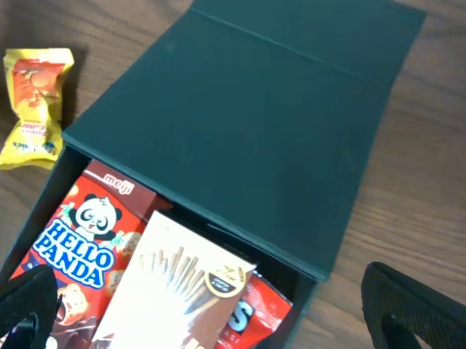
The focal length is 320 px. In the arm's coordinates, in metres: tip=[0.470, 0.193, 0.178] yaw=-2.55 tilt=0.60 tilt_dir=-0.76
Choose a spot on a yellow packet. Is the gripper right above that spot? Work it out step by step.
Yellow packet: at (36, 67)
Going straight down, the gripper lands at: (230, 253)
Offset right in the picture ~ -0.186 m
Offset up in the picture ~ 0.163 m
Picture right, in the arm's axes = (cos(yaw), sin(yaw)) = (cos(-2.55), sin(-2.55)) = (-0.830, -0.558)
Picture up, in the arm's axes = (-sin(yaw), cos(yaw)) = (0.558, -0.830)
Move = offset right * picture right + offset up * picture up = -0.186 * (-0.830, -0.558) + 0.163 * (0.558, -0.830) = (0.245, -0.032) m
New position = tip + move = (0.470, 0.193) + (0.245, -0.032) = (0.715, 0.161) m
Length of the move = sqrt(0.245**2 + (-0.032)**2) = 0.247 m
Lined up (within 0.02 m)? 0.247 >= 0.02, so no
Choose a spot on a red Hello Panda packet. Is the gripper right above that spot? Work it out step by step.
Red Hello Panda packet: at (87, 240)
Going straight down, the gripper lands at: (230, 253)
Offset right in the picture ~ -0.099 m
Offset up in the picture ~ 0.006 m
Picture right, in the arm's axes = (cos(yaw), sin(yaw)) = (cos(-2.55), sin(-2.55)) = (-0.830, -0.558)
Picture up, in the arm's axes = (-sin(yaw), cos(yaw)) = (0.558, -0.830)
Move = offset right * picture right + offset up * picture up = -0.099 * (-0.830, -0.558) + 0.006 * (0.558, -0.830) = (0.086, 0.050) m
New position = tip + move = (0.470, 0.193) + (0.086, 0.050) = (0.556, 0.243) m
Length of the move = sqrt(0.086**2 + 0.050**2) = 0.099 m
Lined up (within 0.02 m)? 0.099 >= 0.02, so no
